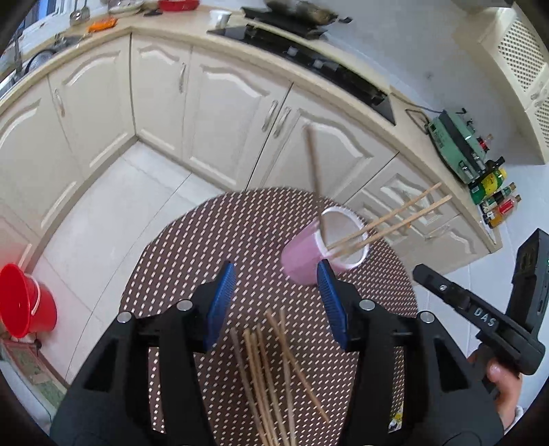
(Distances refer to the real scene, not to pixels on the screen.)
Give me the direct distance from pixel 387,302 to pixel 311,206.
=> ~9.5 inches.
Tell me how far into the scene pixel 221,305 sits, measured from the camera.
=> ~3.4 inches.
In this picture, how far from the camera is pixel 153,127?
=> ~36.4 inches.
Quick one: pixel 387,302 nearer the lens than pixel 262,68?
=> Yes.
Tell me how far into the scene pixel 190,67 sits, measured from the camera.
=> ~23.4 inches.
